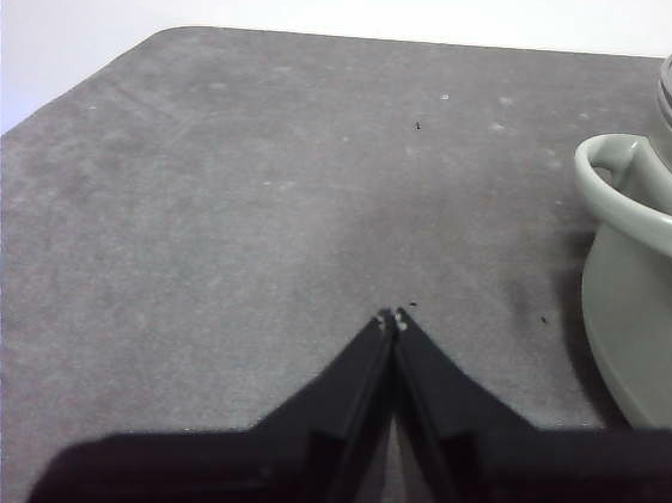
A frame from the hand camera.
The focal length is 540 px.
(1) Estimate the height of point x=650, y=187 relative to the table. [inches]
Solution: Approximately 4.5 in.
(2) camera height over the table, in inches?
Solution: Approximately 8.3 in.
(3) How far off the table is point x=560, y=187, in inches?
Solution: Approximately 0.0 in.
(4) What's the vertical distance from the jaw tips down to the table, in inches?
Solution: Approximately 4.5 in.
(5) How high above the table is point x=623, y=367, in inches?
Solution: Approximately 1.5 in.
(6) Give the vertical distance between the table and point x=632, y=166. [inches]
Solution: Approximately 4.4 in.
